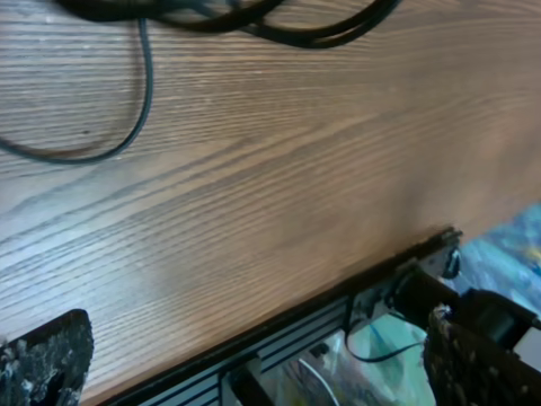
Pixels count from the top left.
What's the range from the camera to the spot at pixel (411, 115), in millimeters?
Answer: approx. 388 mm
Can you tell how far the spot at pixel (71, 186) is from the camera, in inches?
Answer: approx. 8.4 in
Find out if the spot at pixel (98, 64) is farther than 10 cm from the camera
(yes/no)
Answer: yes
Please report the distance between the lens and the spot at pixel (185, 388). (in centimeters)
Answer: approx. 33.1 cm
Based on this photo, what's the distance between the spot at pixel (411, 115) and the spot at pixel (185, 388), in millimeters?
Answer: approx. 351 mm
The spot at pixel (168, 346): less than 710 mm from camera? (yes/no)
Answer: yes
